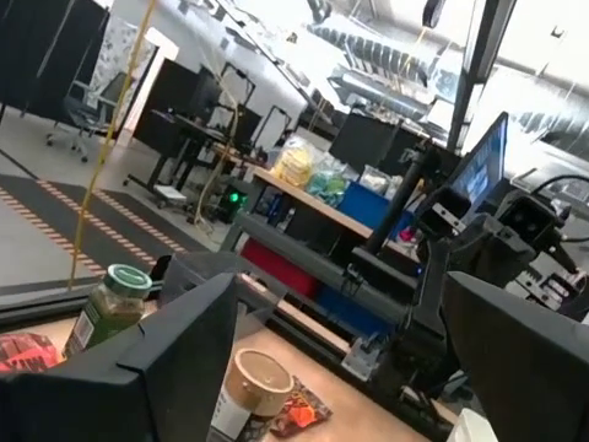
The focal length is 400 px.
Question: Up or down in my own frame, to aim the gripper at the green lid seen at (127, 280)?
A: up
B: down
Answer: B: down

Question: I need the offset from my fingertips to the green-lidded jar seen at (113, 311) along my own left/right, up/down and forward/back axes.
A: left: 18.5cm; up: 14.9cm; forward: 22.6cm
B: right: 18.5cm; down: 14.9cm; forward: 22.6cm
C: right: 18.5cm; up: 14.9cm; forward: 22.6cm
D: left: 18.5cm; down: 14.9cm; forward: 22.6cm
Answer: D: left: 18.5cm; down: 14.9cm; forward: 22.6cm

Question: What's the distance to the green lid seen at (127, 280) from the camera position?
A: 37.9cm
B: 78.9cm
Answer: A: 37.9cm

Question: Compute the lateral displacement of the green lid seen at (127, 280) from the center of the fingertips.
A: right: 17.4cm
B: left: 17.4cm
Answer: B: left: 17.4cm

